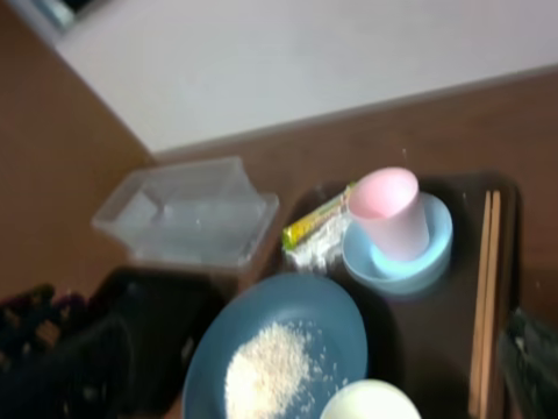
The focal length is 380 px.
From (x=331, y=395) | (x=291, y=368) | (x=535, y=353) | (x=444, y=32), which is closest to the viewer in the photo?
(x=535, y=353)

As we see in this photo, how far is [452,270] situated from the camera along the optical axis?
0.374m

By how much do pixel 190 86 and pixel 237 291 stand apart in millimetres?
530

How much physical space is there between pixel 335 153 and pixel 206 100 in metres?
0.379

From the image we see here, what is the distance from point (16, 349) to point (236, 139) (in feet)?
2.091

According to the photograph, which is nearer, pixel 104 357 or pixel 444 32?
pixel 104 357

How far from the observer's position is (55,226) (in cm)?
95.9

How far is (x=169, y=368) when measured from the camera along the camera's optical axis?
456 millimetres

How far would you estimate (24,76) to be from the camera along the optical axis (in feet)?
3.065

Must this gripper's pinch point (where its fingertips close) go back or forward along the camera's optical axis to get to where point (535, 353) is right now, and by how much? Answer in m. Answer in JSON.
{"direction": "back", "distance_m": 0.017}

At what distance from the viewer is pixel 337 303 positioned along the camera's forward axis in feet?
1.267

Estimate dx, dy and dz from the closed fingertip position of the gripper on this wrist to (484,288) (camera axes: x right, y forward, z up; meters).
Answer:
(0.187, 0.247, -0.040)

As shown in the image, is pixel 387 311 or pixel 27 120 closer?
pixel 387 311

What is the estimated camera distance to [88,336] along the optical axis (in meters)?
0.083

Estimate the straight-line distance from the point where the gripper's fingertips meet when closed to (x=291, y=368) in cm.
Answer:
32.7

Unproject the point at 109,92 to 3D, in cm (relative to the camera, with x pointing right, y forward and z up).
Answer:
(-43.9, 101.7, 30.5)

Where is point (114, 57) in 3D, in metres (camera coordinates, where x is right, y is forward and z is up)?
(-0.379, 0.901, 0.352)

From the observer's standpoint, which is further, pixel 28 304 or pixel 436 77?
pixel 436 77

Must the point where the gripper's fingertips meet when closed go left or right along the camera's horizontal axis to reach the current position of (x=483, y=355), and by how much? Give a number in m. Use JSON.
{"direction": "right", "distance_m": 0.165}

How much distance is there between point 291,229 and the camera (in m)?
0.522

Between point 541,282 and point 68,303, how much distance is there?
17.63 inches

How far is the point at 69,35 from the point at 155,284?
0.688 metres

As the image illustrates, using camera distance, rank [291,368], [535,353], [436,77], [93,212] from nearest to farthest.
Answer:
[535,353] < [291,368] < [436,77] < [93,212]

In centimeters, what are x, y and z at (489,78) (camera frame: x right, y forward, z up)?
(32.5, 55.1, 20.1)

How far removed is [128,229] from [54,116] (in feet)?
1.656

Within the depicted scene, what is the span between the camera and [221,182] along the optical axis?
0.663m

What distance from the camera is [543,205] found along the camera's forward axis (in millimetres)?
368
